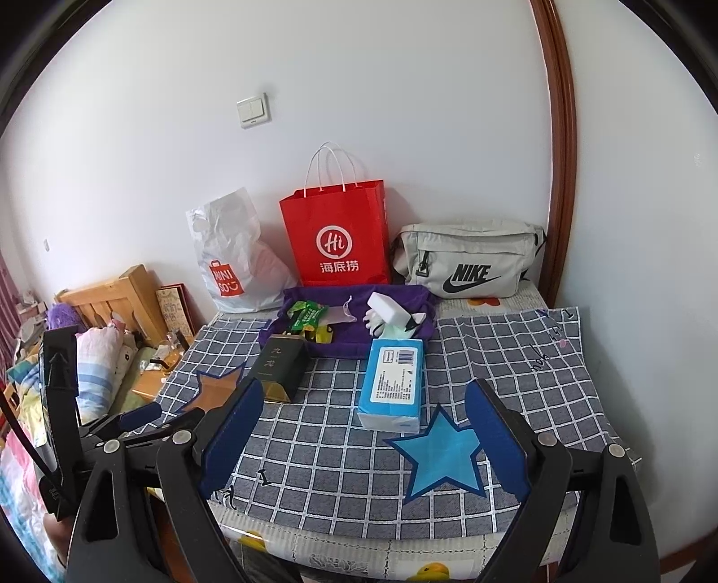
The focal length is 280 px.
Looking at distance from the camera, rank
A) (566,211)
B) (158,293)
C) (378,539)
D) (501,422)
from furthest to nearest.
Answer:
(158,293) → (566,211) → (378,539) → (501,422)

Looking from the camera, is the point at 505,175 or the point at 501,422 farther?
the point at 505,175

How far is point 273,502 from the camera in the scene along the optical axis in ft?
1.016

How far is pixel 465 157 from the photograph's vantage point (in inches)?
23.40

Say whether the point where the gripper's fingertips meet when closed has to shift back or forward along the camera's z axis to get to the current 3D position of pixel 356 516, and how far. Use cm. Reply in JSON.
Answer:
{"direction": "forward", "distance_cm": 16.0}

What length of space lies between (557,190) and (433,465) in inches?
28.47

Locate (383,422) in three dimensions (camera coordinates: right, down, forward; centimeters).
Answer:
(2.8, 17.3, 38.2)

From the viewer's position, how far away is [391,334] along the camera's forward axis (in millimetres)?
541

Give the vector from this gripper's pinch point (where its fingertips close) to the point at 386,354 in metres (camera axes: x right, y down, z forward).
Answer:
(0.035, 0.046, 0.328)

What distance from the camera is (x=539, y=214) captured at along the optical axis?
25.40 inches

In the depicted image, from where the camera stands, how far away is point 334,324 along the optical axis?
0.618 m

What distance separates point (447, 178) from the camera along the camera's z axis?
633mm

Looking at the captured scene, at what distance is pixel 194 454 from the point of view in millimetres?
63

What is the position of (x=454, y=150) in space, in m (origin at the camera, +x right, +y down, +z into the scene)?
(0.225, -0.389, 0.590)

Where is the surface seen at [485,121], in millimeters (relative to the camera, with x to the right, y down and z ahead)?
(303, -462, 531)

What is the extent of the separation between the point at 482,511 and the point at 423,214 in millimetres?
670

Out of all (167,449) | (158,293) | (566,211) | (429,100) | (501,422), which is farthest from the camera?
(158,293)

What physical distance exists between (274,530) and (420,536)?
0.198m

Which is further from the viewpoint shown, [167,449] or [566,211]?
[566,211]

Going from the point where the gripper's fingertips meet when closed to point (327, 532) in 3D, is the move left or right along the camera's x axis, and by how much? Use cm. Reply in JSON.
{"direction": "left", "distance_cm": 4.9}

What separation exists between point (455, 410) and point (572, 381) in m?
0.240

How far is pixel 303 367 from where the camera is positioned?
1.674 ft

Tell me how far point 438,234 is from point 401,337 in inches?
10.09

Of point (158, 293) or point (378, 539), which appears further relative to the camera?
point (158, 293)

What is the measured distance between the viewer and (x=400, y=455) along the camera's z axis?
0.359 metres

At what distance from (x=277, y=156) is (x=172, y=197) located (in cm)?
41.5

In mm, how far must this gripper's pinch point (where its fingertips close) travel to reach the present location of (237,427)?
65
